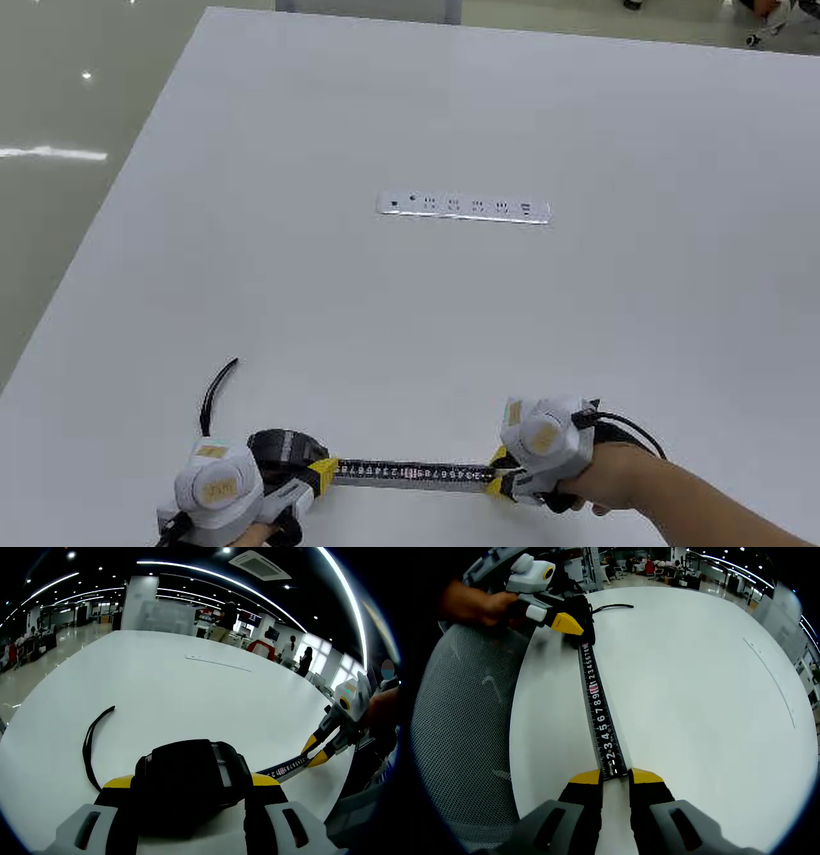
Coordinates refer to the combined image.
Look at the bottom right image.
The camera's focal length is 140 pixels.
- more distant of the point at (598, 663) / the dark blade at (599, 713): the point at (598, 663)
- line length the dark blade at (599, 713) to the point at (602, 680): 54 mm
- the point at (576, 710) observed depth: 165 mm
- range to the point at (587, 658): 192 mm
